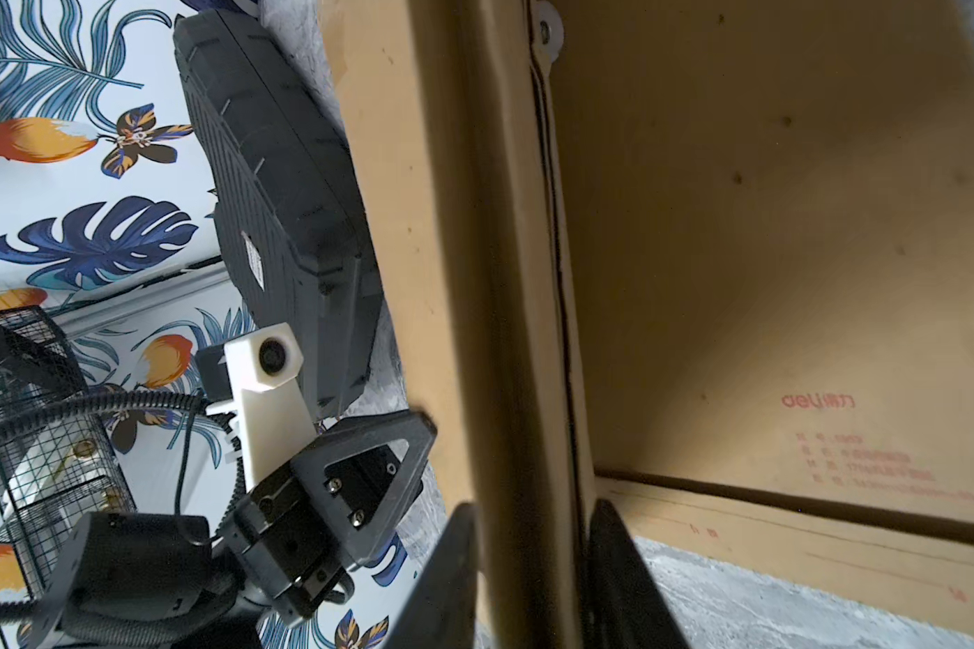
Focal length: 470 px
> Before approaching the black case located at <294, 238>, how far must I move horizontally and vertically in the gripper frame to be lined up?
18.5 centimeters to the left; 5.5 centimeters down
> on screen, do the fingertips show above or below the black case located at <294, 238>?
below
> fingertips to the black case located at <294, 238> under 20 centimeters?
no
